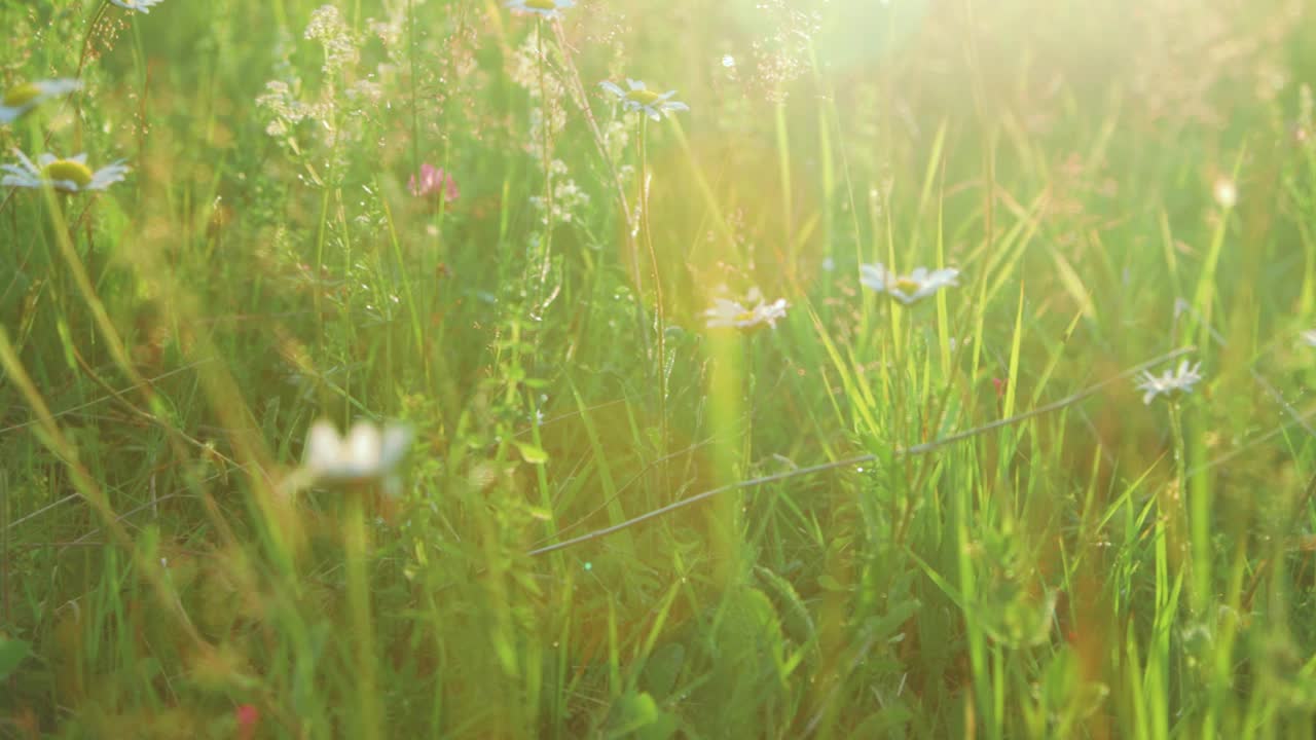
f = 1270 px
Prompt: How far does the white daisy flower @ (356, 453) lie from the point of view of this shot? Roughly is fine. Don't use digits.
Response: seventeen inches

